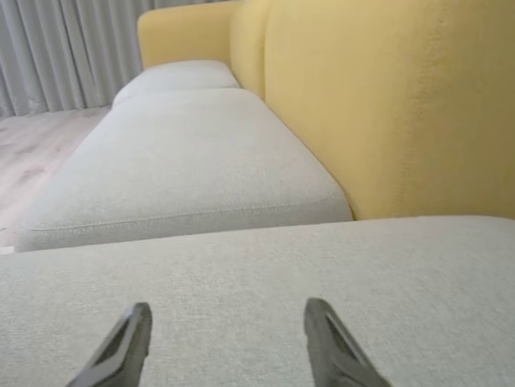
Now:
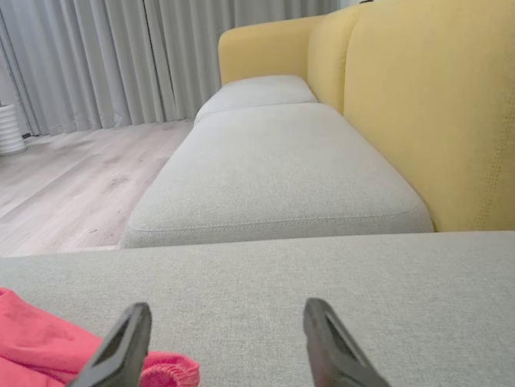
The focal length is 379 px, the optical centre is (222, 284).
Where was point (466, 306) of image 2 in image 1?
[381, 305]
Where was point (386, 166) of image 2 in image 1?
[304, 152]
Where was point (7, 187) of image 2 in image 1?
out of view
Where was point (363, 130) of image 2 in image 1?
[284, 115]
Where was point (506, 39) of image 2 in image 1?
[415, 14]
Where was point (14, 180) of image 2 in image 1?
out of view
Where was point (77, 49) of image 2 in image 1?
out of view
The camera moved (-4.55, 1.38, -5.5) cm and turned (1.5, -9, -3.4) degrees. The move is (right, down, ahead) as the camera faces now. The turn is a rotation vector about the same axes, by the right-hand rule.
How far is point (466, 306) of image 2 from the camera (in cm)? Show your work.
Match in image 1: (381, 305)
Lens distortion: small
Corrected for the turn = (381, 305) rotated by (-1.5, 9, 3.4) degrees = (455, 329)
Shift in y = 329 - 306 = 23 px
Pixels from centre = 329 - 284 = 45 px
Depth = (focal length · move down - pixels from centre · move ahead) / shift = (379 · 1.38 - 45 · (-5.5)) / 23 = (523.02 - (-247.5)) / 23 = 770.52 / 23 = 33.5 cm
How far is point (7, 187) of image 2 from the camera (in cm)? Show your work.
Match in image 1: out of view, so can't triangulate
Depth by eye ≈ 232.7 cm
